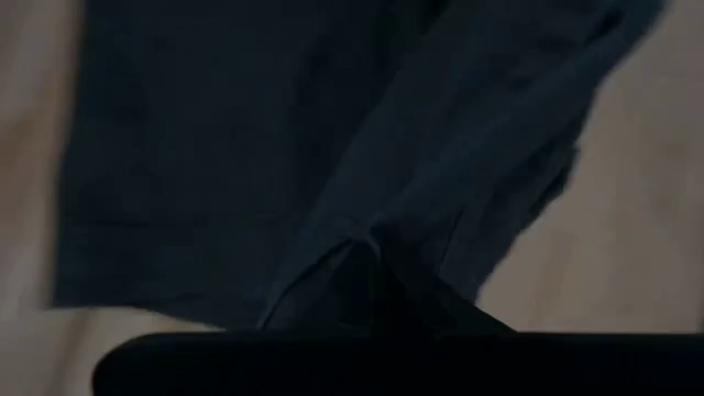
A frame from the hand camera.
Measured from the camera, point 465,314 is 6.5 centimetres away.
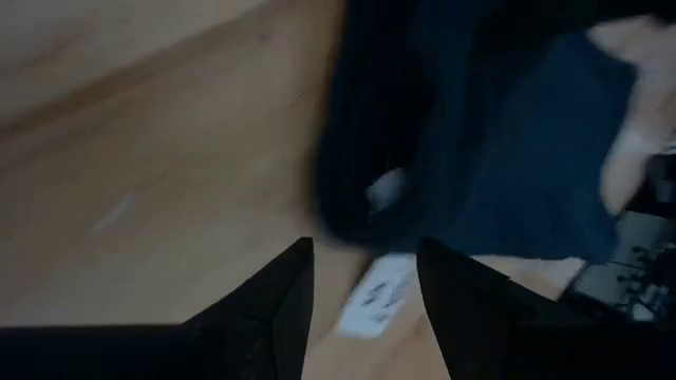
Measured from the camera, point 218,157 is 12.1 centimetres away.
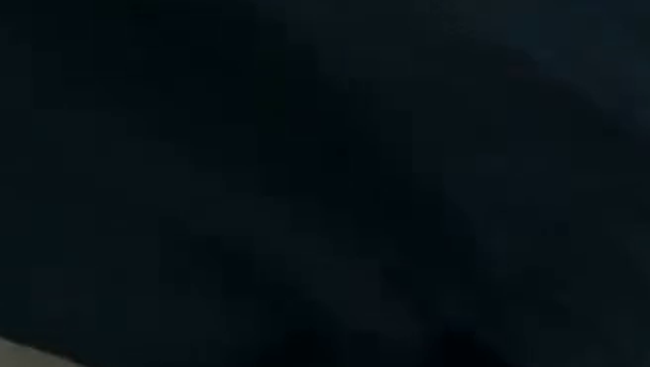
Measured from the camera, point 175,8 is 10.6 centimetres away.
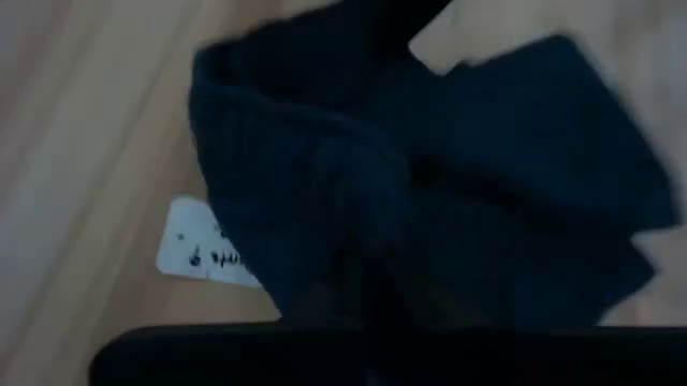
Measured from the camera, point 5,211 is 15.3 centimetres away.
